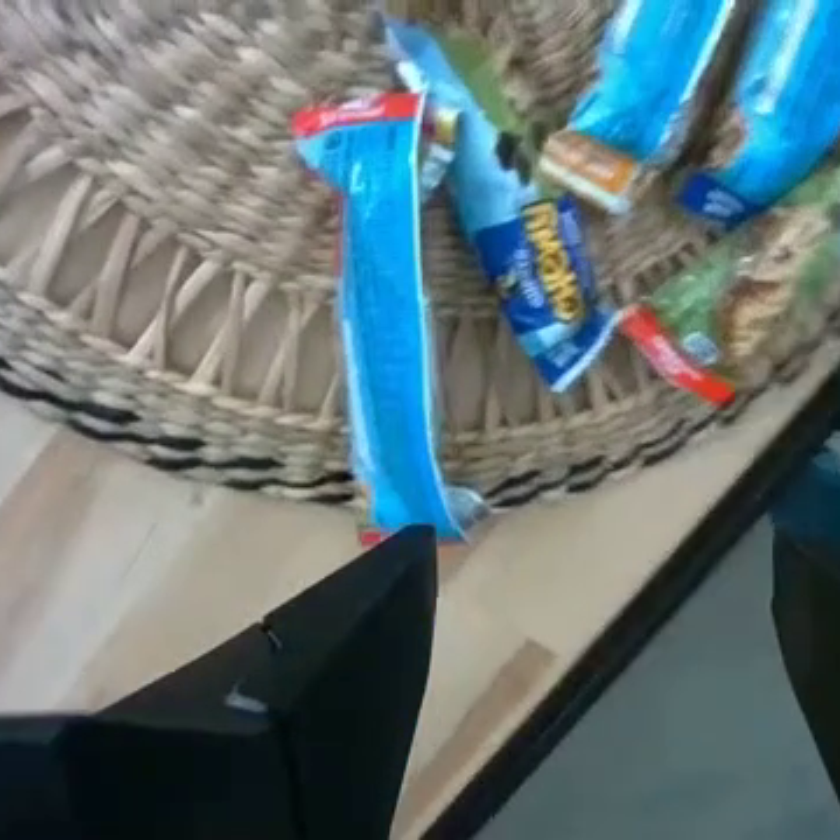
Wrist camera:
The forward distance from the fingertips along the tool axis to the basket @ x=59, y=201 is 9.6 centimeters.
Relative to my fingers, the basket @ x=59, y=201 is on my left.
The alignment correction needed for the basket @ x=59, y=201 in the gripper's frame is 12.8 centimeters to the left and 4.5 centimeters up.
